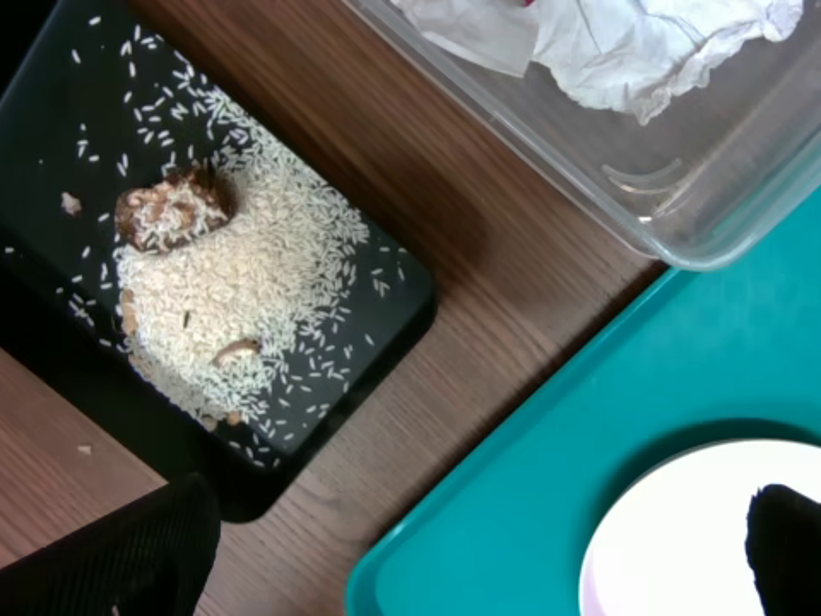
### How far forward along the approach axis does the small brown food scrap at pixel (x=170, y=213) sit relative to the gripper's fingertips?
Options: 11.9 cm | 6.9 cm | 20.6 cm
20.6 cm

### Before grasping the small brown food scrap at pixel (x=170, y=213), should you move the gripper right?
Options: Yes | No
No

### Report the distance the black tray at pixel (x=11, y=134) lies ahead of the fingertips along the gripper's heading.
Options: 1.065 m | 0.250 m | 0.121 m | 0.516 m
0.250 m

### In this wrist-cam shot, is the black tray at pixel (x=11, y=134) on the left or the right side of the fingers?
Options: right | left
left

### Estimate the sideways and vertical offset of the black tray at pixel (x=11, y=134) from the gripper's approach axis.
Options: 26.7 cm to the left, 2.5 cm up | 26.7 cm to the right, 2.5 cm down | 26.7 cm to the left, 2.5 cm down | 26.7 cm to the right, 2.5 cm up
26.7 cm to the left, 2.5 cm up

